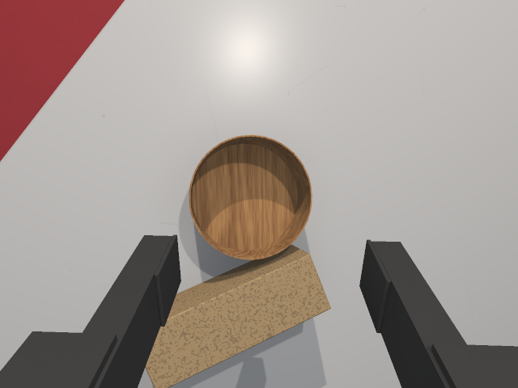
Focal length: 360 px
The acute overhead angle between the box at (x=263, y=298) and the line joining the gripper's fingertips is 23°.
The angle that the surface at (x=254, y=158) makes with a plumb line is 90°.
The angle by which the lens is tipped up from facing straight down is 11°.
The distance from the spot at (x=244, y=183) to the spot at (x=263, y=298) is 9.1cm.
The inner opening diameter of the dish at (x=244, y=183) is 8.6cm.
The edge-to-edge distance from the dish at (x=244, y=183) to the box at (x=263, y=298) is 0.6cm.
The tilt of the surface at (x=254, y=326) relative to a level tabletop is 0°.
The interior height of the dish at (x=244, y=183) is 3.1cm.
